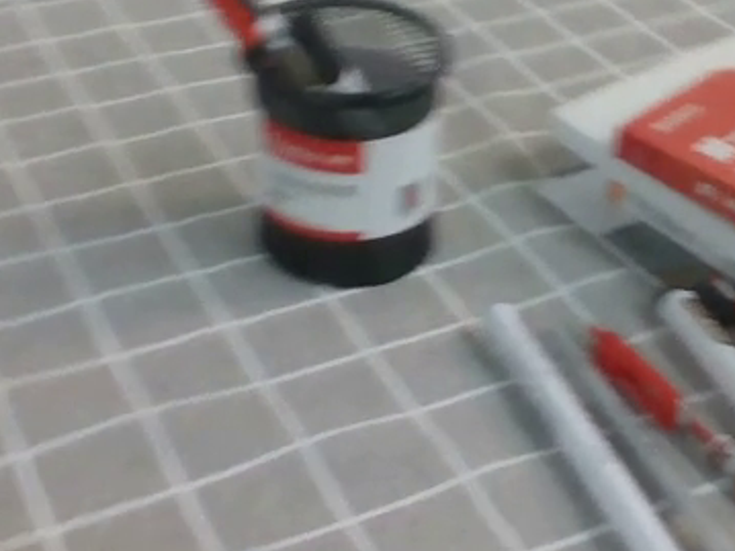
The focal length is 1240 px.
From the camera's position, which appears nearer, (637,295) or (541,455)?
(541,455)

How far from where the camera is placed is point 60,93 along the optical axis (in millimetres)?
625

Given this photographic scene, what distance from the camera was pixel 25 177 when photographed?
571 mm

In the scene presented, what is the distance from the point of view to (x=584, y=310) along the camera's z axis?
1.690 ft

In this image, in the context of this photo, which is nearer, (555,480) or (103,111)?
(555,480)

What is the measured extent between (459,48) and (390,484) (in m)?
0.31

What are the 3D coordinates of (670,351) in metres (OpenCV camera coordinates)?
(0.122, 0.031, 0.499)

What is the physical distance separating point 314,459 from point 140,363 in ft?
0.27

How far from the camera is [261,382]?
477 mm

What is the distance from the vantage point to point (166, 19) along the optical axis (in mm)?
686

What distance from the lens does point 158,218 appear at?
1.812 feet

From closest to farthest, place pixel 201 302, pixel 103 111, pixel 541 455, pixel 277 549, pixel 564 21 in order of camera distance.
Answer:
pixel 277 549 < pixel 541 455 < pixel 201 302 < pixel 103 111 < pixel 564 21

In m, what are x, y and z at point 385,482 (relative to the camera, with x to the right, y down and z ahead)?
(0.007, 0.073, 0.441)

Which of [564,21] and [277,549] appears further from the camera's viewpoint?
[564,21]

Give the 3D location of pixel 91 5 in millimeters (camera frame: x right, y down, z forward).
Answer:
(-155, -152, 695)

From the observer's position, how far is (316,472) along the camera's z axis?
1.456 ft

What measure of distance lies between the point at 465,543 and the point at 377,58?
0.645ft

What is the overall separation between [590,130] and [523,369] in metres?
0.13

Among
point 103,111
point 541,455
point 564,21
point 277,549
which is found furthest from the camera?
point 564,21

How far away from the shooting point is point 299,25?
48.3 cm

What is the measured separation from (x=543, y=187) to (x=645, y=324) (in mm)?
99

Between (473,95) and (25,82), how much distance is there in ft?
0.75

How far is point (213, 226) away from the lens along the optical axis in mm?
549
